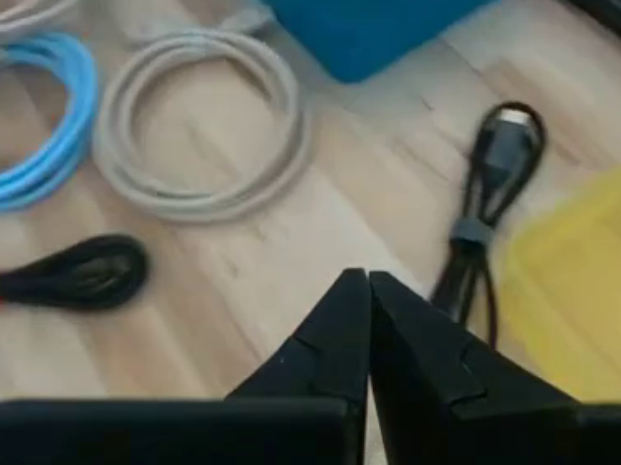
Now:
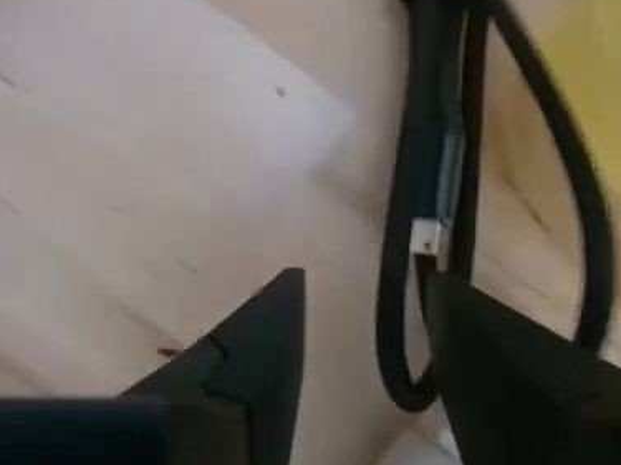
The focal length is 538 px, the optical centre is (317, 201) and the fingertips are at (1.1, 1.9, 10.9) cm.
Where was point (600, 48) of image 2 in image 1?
[528, 290]
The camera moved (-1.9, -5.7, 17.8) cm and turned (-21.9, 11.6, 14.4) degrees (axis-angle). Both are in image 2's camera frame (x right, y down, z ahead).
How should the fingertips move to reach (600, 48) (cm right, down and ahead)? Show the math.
Same point in image 1: (528, 290)
Lens distortion: small
Without the rotation = (528, 290) rotated by (21.9, -11.6, -14.4) degrees = (403, 43)
Parallax in x = 403 − 600 = -197 px
Pixels from centre = 403 − 317 = 86 px
Depth = (focal length × move right − pixels from centre × move ahead) / parallax = (538 × (-1.9) − 86 × 17.8) / (-197) = (-1022.2 − 1530.8) / (-197) = -2553 / (-197) = 13.0 cm
Right of the camera = (x − centre x) × depth / focal length = (600 − 317) × 13.0 / 538 = 6.8 cm
Down from the camera = (y − centre y) × depth / focal length = (48 − 201) × 13.0 / 538 = -3.7 cm
From the fingertips = (right, down, depth) − fingertips = (6.8, -3.7, 13.0) − (1.1, 1.9, 10.9) = (5.7, -5.6, 2.1) cm
If I closed now, would that point be between the fingertips? no
